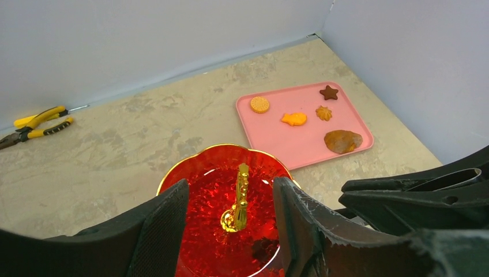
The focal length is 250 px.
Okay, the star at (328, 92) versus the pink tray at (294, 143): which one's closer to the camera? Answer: the pink tray
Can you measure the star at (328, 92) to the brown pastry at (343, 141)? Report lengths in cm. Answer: 15.6 cm
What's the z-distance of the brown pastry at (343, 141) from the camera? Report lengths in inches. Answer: 23.3 in
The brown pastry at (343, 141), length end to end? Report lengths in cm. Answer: 9.6 cm
